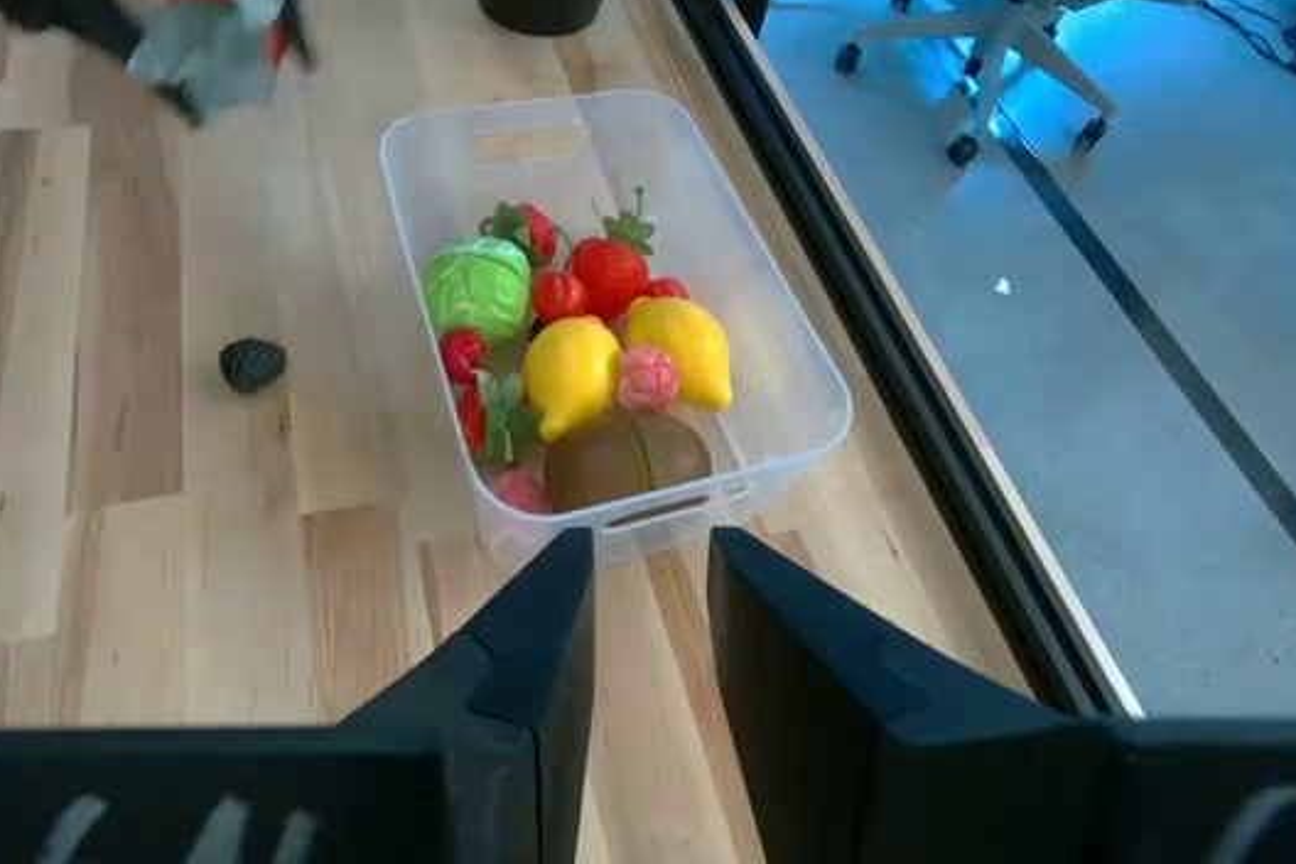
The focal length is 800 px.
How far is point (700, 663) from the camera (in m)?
0.310
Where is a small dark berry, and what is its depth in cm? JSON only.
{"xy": [254, 362], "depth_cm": 33.6}
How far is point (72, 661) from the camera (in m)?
0.282
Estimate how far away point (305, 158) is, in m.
0.423
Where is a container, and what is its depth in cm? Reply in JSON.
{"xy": [563, 153], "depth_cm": 40.2}
